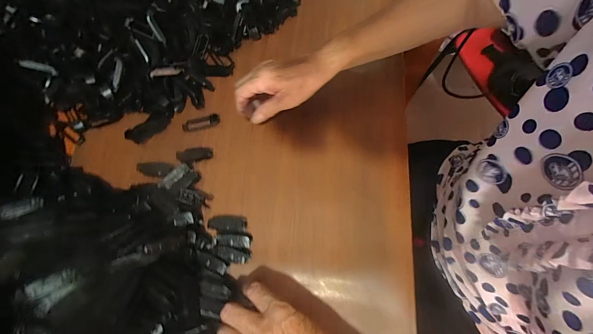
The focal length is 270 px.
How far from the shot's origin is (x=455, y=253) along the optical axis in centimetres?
38.2

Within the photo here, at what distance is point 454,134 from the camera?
111.6 cm

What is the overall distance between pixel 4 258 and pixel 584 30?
0.565 meters

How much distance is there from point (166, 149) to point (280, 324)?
297 mm

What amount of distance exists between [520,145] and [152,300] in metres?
0.405

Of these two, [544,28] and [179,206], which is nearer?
[544,28]

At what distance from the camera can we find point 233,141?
41.2 centimetres

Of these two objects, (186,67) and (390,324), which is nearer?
(390,324)

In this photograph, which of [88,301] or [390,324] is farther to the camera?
[390,324]

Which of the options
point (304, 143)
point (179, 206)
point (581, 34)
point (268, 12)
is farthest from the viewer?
point (268, 12)

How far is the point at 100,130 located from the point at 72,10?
0.604 feet

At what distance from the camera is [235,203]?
38.2cm

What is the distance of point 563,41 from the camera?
251 millimetres

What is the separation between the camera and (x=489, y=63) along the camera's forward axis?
82.4cm

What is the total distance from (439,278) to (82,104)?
670 mm

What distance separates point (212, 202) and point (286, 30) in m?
0.333

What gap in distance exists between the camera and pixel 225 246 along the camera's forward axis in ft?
1.133

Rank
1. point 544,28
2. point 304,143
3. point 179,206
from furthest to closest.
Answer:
point 304,143
point 179,206
point 544,28

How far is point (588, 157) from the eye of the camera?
0.210 m

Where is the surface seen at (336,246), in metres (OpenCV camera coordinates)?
(0.052, 0.104, 0.357)

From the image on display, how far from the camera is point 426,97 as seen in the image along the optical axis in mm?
1058

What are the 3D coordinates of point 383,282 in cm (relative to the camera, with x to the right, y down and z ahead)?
(10.7, 14.2, 33.6)

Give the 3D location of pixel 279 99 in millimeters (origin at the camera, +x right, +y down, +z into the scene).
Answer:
(-21, -86, 348)
